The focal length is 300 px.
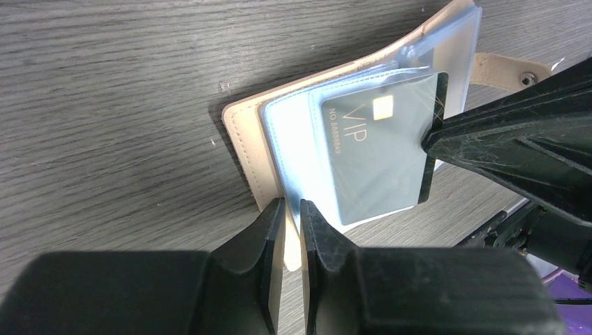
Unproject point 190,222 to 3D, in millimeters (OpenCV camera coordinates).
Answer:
(-46, 23, 130)

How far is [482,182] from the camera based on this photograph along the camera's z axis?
0.935 ft

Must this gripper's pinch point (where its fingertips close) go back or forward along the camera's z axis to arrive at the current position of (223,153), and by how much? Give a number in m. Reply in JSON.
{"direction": "back", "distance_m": 0.021}

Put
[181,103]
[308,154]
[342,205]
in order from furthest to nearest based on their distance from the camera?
[342,205], [308,154], [181,103]

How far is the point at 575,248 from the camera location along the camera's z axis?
0.333 metres

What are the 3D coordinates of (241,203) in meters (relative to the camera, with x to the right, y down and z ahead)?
(-0.026, 0.017, 0.142)

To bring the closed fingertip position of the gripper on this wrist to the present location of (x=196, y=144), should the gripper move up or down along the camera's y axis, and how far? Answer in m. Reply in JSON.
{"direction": "up", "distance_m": 0.028}

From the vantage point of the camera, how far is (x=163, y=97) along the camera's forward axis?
0.355 feet

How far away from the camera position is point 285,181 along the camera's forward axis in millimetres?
138

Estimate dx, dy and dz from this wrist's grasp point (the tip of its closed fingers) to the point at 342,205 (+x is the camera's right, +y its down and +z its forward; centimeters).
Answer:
(2.8, 0.2, 1.2)

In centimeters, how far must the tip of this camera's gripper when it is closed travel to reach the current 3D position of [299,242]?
2.6

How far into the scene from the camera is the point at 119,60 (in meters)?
0.097

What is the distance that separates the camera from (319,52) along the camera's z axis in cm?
13.8

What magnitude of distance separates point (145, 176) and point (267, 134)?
1.96 inches

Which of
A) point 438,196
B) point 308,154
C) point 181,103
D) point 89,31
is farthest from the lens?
point 438,196

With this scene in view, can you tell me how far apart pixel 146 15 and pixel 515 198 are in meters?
0.407

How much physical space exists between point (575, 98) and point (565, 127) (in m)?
0.011

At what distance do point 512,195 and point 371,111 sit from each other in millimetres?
309

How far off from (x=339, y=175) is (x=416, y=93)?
0.165ft

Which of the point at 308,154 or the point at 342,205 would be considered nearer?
the point at 308,154

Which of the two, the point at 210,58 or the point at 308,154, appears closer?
the point at 210,58

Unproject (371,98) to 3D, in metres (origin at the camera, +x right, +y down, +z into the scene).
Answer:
(0.031, -0.029, 0.125)

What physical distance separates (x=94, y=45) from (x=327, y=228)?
0.094 meters

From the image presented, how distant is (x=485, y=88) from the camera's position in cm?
23.2

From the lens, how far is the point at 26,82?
0.087m

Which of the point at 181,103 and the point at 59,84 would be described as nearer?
the point at 59,84

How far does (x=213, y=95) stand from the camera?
0.118m
